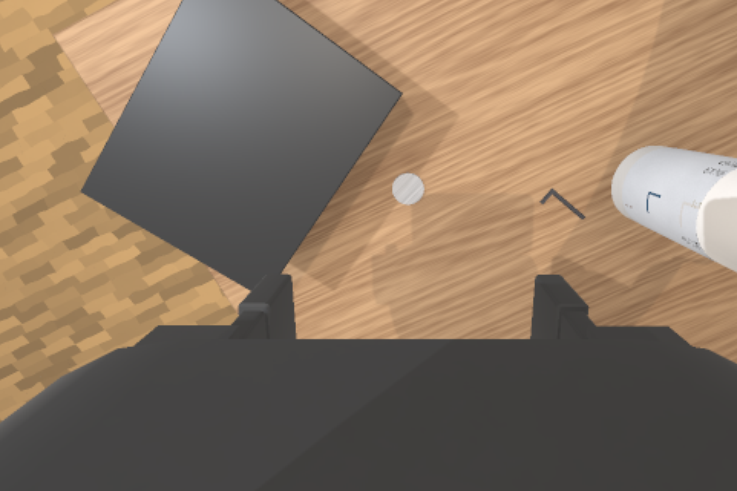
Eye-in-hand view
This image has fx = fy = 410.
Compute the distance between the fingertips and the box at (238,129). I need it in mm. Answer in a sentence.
From the end effector fingertips to the box it is 166 mm.
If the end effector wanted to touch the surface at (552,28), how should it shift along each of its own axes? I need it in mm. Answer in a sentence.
The end effector reaches the surface at (552,28) with its fingertips after moving 91 mm to the right, 103 mm up and 197 mm forward.
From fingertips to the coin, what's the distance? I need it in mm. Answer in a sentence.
The coin is located 193 mm from the end effector's fingertips.
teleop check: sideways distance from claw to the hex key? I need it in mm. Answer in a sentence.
The left/right gap between the gripper fingers and the hex key measures 109 mm to the right.
